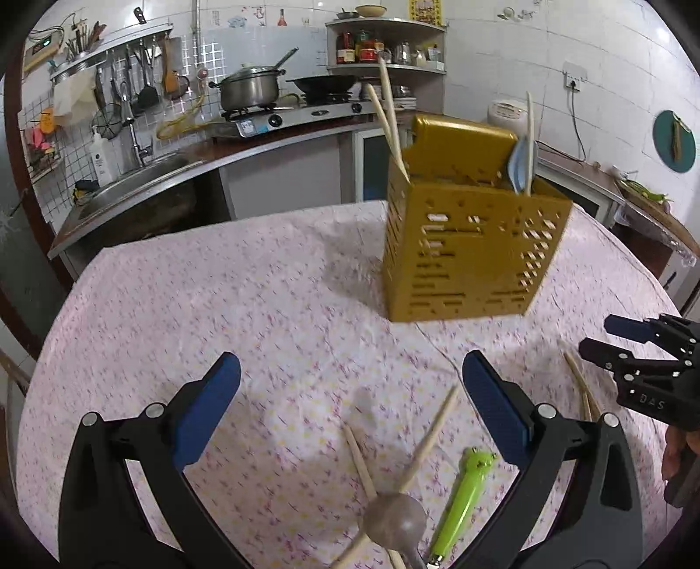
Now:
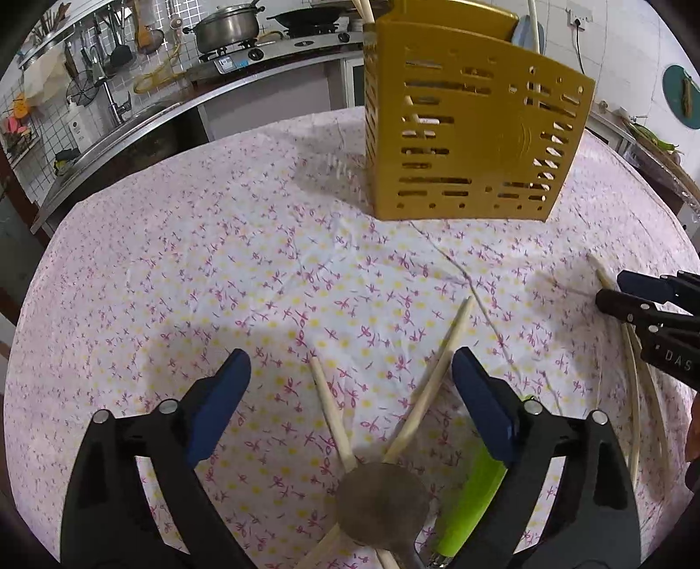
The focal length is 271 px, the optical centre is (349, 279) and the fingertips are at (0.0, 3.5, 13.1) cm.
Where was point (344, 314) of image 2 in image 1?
[367, 396]
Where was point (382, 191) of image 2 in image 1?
[396, 303]
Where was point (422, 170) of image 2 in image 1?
[428, 289]
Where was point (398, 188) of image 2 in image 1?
[409, 301]
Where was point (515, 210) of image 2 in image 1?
[499, 310]
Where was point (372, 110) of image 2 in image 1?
[394, 239]
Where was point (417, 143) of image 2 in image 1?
[426, 270]
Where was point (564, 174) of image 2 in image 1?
[542, 276]
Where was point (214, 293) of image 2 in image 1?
[266, 374]
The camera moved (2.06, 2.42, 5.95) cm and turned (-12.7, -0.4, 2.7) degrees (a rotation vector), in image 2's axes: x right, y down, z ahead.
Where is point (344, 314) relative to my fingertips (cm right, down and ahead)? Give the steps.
Same point in image 1: (367, 396)
Lens distortion: too large to triangulate
Depth by eye ≈ 14.0 cm
Right of the camera = (x - centre x) * depth / focal length = (344 - 349) * 14.0 / 271 = -0.3 cm
Down from the camera = (y - centre y) * depth / focal length = (314 - 279) * 14.0 / 271 = 1.8 cm
Offset = (right, down, depth) - fingertips = (-0.3, 1.8, 14.0) - (0.0, 3.5, 13.1) = (-0.3, -1.7, 0.9) cm
Between the fingers? maybe
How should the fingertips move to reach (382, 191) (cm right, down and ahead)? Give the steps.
Same point in image 1: (396, 303)
Lens distortion: too large to triangulate
Depth by eye ≈ 16.4 cm
Right of the camera ≈ 2.0 cm
Down from the camera ≈ -5.5 cm
Offset = (right, down, depth) - fingertips = (2.0, -5.5, 16.4) - (0.0, 3.5, 13.1) = (2.0, -9.0, 3.3) cm
Between the fingers? no
